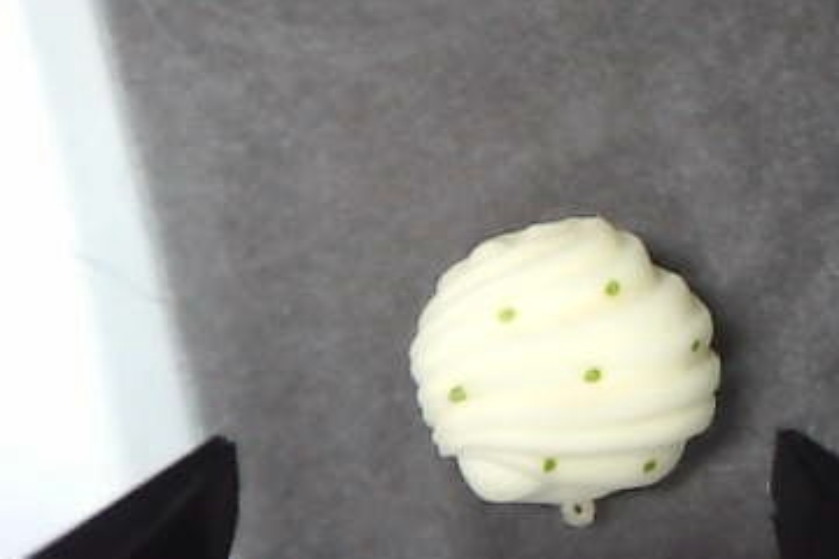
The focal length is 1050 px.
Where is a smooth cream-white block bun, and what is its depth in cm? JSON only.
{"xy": [565, 362], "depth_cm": 18.5}
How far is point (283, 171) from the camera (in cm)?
22.4
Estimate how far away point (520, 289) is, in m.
0.191
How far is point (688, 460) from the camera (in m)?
0.213
